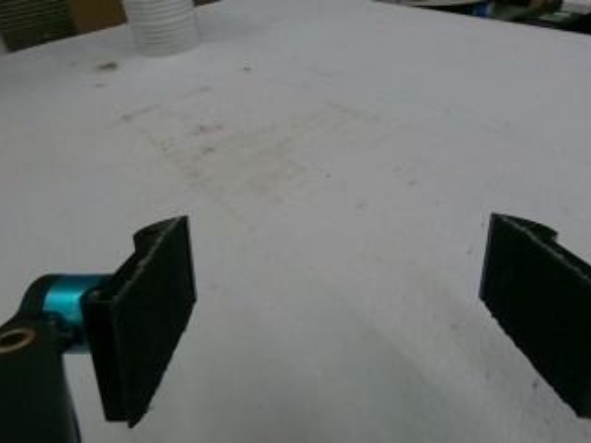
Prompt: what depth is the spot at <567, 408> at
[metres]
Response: Roughly 0.117 metres.

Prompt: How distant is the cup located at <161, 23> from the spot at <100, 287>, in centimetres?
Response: Roughly 40.3 centimetres.

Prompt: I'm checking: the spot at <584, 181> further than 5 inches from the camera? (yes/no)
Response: Yes.

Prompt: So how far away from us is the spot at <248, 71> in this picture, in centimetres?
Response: Roughly 35.7 centimetres.

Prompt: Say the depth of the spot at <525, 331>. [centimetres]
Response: Roughly 8.5 centimetres.

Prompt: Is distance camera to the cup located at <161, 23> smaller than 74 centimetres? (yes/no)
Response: Yes.

